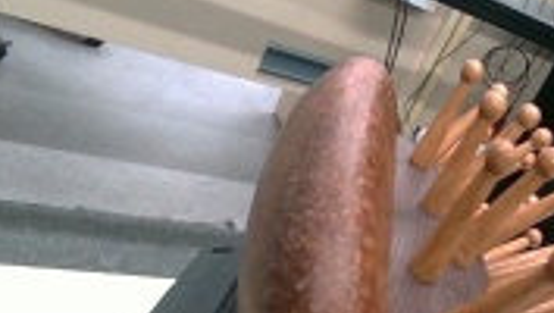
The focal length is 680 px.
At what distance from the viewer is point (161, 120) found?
71.14 inches

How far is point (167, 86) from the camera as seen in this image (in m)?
1.993

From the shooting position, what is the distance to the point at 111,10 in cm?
130.4

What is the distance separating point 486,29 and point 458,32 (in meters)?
0.069

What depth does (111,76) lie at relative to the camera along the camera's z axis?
190.9cm

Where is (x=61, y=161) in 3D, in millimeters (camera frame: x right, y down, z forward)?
(-433, 16, 1503)

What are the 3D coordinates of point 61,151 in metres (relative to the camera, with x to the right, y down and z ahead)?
(-0.440, -0.003, 1.532)

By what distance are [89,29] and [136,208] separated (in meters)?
0.361

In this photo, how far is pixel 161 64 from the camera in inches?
82.40

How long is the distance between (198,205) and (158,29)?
1.302ft

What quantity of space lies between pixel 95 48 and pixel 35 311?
1760 millimetres

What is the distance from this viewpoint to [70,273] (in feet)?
1.190

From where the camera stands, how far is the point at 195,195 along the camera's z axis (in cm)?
157.5

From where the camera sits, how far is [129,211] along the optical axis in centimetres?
144.1

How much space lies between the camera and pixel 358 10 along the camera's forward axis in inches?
54.76

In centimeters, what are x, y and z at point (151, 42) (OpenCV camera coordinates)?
(-22.3, -20.6, 135.2)
